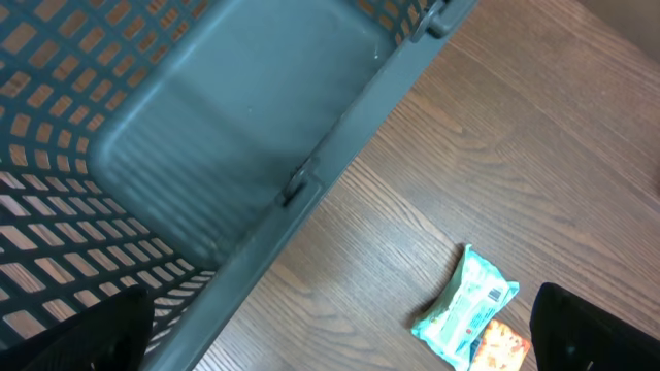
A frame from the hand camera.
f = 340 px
### Determine whether the spot at pixel column 421, row 97 is positioned farther from the camera than the spot at pixel column 504, row 339. Write 1 for yes and 0 for no.
1

### Quick one: depth of the spot at pixel column 127, row 162? [inches]
15.6 inches

### The spot at pixel column 93, row 262 or the spot at pixel column 609, row 205: which one is nearer the camera?
The spot at pixel column 93, row 262

### Camera-to-spot at pixel column 242, row 327 range? [inches]
15.8 inches

### what depth is the spot at pixel column 595, row 153 at
[inches]
17.2 inches

